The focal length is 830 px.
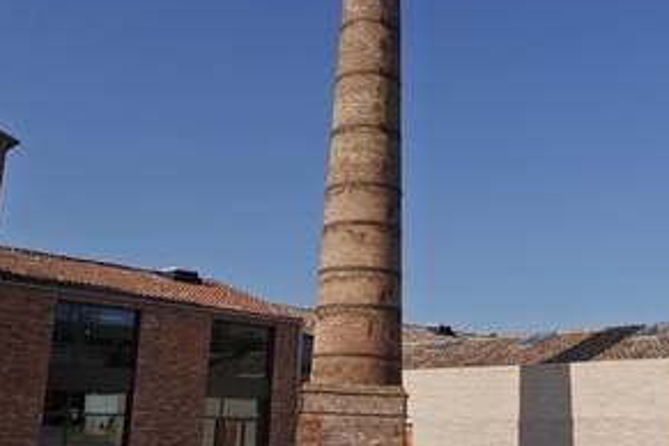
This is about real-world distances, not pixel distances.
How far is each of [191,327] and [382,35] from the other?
13.1 meters

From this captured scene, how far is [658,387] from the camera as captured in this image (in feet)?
70.2

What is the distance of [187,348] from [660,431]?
49.2ft

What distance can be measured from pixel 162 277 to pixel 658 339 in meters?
17.8

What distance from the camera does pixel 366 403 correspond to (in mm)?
16732

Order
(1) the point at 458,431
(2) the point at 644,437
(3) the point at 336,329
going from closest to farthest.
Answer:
(3) the point at 336,329 → (2) the point at 644,437 → (1) the point at 458,431

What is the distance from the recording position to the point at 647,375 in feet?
71.1

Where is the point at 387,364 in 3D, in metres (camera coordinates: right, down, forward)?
(1.16, 3.00, 17.45)

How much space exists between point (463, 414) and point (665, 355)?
22.1 ft

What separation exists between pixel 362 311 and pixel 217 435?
12.9 meters

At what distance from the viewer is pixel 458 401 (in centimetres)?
2627

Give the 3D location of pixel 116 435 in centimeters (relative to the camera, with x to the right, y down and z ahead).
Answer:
(-653, 648, 2584)

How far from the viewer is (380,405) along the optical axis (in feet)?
55.0

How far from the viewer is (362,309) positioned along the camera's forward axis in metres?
17.5

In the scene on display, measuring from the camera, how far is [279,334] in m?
30.7

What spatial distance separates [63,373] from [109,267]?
238 inches

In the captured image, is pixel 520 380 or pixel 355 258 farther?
pixel 520 380

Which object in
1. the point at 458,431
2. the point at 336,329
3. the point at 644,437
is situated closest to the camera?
the point at 336,329

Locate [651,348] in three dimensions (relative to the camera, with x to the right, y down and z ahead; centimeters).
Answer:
(940, 373, 2364)

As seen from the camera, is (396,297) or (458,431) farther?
(458,431)

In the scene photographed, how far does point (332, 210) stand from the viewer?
60.5 feet

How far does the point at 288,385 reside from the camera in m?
30.5

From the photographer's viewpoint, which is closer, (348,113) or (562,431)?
(348,113)
